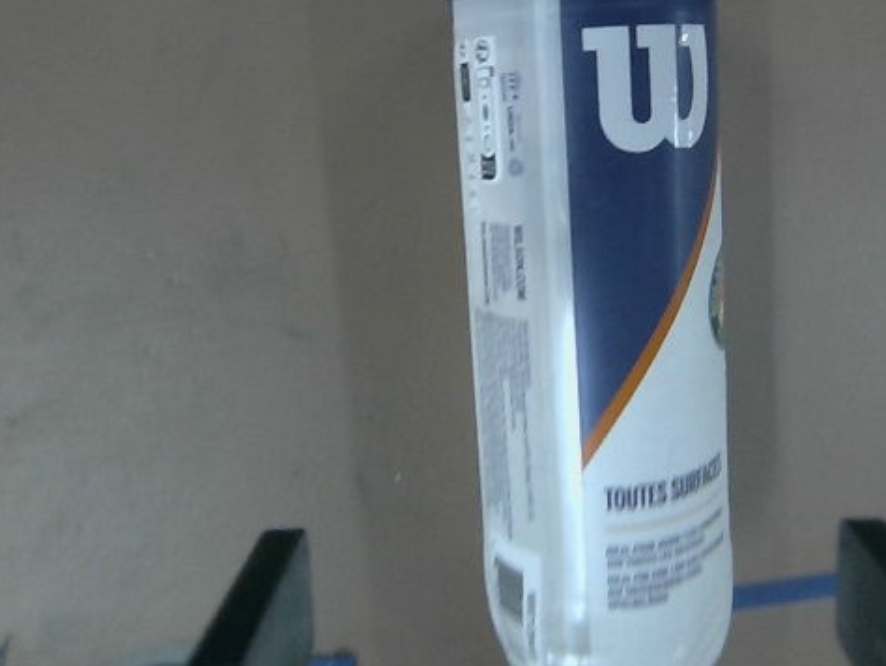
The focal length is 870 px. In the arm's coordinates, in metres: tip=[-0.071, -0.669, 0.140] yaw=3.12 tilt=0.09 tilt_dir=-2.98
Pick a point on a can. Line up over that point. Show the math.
Can: pixel (584, 30)
Going straight down, the gripper lands at: (527, 428)
Gap right in the image ≈ 0.014 m
Gap up in the image ≈ 0.100 m
Image right, in the arm's axes = (cos(yaw), sin(yaw)) = (cos(3.12), sin(3.12)) = (-1.000, 0.022)
Image up, in the arm's axes = (-sin(yaw), cos(yaw)) = (-0.022, -1.000)
Move = gap right * image right + gap up * image up = 0.014 * (-1.000, 0.022) + 0.100 * (-0.022, -1.000) = (-0.016, -0.100) m
Goal = tip + move = (-0.071, -0.669) + (-0.016, -0.100) = (-0.087, -0.769) m
Distance to move = sqrt((-0.016)^2 + (-0.100)^2) = 0.101 m
Lined up already (within 0.02 m)? 0.101 >= 0.02, so no
